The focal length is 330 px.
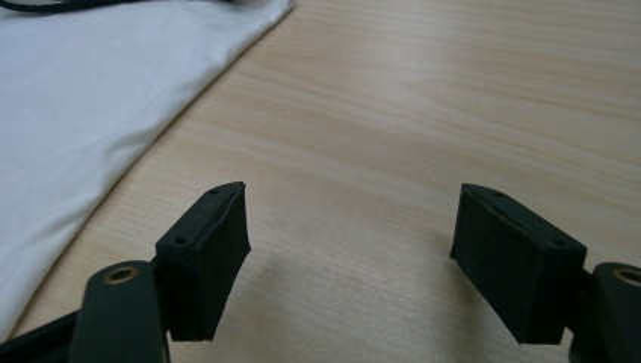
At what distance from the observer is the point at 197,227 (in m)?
0.070

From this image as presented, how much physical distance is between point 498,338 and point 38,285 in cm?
15.2

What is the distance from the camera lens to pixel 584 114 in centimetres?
14.0

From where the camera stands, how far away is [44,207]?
0.129 metres

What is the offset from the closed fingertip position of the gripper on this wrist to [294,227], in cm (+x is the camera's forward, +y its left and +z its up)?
(0.8, 1.8, -1.0)

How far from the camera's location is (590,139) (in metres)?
0.132

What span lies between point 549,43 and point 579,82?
0.100 feet

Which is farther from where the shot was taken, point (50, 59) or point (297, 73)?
point (50, 59)

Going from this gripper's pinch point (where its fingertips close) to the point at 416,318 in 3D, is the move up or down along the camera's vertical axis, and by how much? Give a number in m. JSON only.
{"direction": "down", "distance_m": 0.035}

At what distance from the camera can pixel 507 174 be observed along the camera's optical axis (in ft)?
0.413

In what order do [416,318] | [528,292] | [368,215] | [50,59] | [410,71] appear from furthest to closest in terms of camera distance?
[50,59]
[410,71]
[368,215]
[416,318]
[528,292]

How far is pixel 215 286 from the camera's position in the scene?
7.2 centimetres

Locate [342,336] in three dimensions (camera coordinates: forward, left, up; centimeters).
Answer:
(9.9, -0.7, -4.7)

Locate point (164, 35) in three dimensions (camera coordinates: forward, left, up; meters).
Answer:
(0.192, 0.092, 0.086)

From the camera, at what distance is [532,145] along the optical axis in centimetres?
13.3

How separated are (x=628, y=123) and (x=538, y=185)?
0.054m

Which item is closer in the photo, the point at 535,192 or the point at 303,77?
the point at 535,192

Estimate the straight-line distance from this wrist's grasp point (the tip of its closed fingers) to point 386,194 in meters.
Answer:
0.021

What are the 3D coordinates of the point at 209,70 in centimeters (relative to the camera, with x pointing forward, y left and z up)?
(16.7, 5.6, 5.7)

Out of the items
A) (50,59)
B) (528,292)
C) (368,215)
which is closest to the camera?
(528,292)

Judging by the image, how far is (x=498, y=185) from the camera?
0.406 ft

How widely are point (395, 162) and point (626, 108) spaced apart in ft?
0.342

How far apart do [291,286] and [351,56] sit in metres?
0.121

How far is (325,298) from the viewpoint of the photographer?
4.15 inches

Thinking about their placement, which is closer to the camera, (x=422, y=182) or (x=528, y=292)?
(x=528, y=292)

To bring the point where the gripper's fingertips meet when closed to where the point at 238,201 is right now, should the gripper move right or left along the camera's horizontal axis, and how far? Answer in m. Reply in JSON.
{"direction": "left", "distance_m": 0.030}

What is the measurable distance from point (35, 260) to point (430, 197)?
0.144 metres
